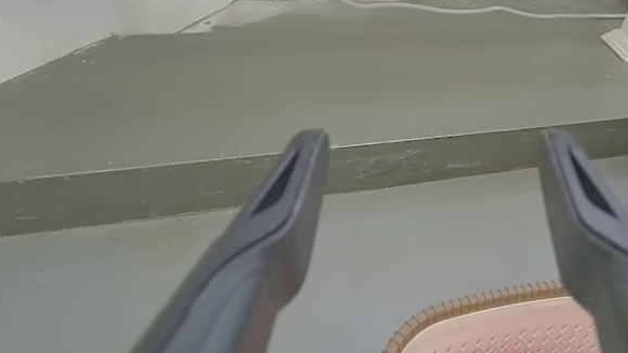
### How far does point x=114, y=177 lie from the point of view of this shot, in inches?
approximately 22.4 inches

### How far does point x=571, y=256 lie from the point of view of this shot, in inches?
approximately 3.2 inches

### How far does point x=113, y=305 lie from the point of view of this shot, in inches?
approximately 21.7 inches

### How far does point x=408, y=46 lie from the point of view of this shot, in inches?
approximately 28.8 inches

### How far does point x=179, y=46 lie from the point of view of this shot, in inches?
approximately 28.5 inches

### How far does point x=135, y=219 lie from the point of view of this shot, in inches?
approximately 24.2 inches

